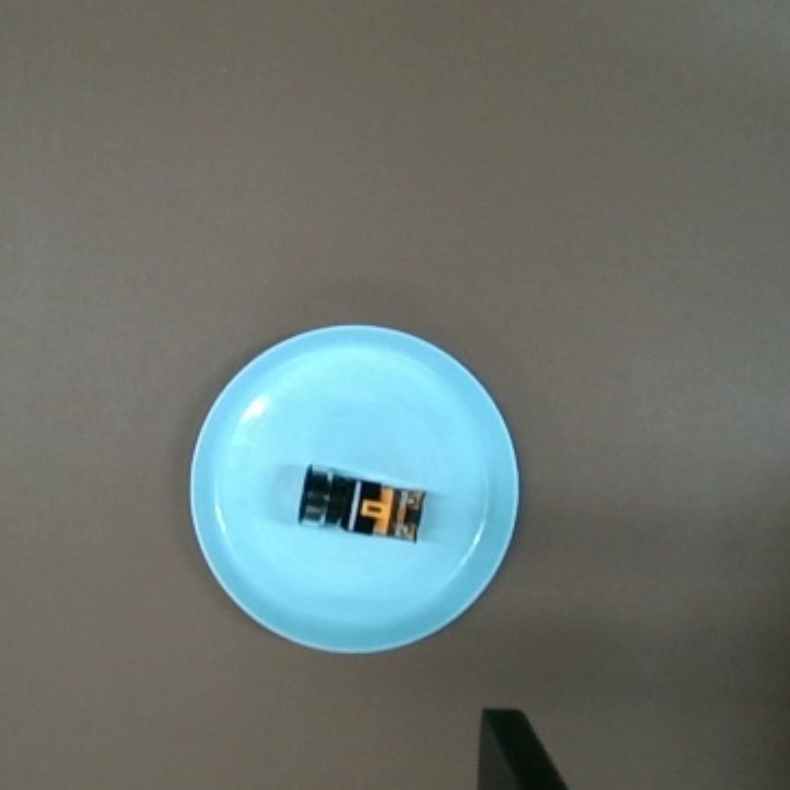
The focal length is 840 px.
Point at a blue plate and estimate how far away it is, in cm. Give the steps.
Position in the image: (376, 404)
Endpoints: (239, 374), (470, 604)
Span in pixels = √((470 - 239)² + (604 - 374)²) = 326 px
Real span ≈ 18.6 cm
Depth = focal length · real span / span in pixels = 840 · 18.6 / 326 = 47.9 cm
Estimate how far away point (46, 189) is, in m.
0.49
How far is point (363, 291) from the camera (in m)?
0.49
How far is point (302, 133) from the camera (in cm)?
49.1
